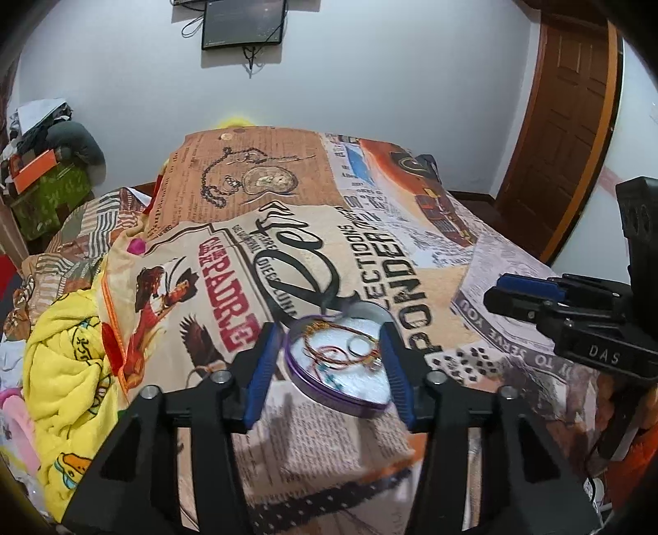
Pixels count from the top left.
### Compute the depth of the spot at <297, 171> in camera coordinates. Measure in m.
0.588 m

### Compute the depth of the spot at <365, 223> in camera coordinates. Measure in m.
0.414 m

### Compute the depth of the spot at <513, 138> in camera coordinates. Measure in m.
1.507 m

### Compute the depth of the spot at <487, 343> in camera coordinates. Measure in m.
0.258 m

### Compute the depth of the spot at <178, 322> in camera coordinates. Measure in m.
0.228 m

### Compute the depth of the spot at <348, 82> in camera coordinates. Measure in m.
1.129 m

